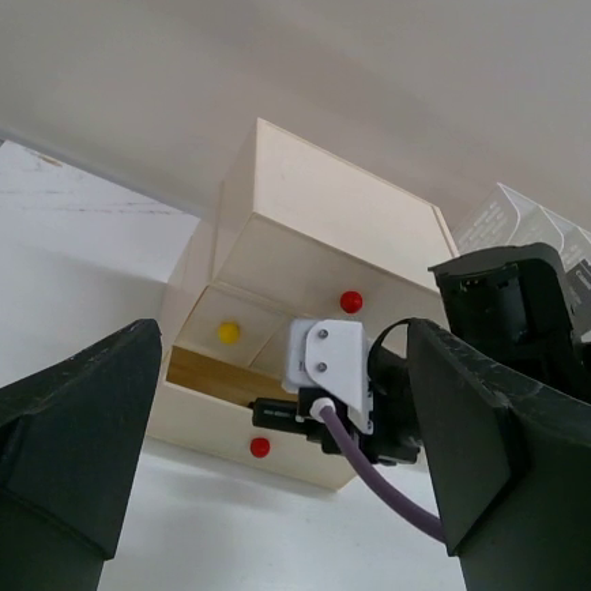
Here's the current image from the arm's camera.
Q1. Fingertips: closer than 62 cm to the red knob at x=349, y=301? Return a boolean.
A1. True

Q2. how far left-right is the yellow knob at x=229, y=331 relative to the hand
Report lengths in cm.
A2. 5.5 cm left.

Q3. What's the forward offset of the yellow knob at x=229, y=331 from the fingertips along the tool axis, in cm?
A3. 16.8 cm.

